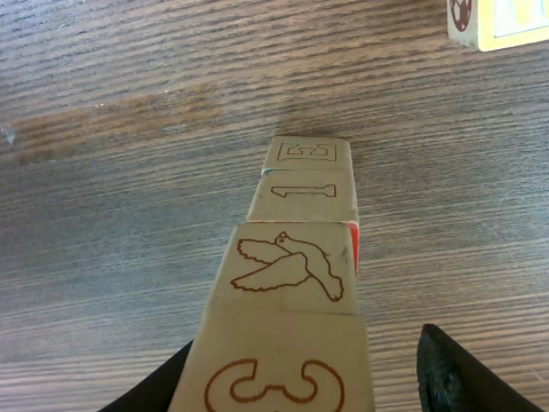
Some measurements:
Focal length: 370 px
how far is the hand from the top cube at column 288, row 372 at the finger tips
1.5 inches
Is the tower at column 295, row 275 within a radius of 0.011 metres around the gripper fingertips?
no
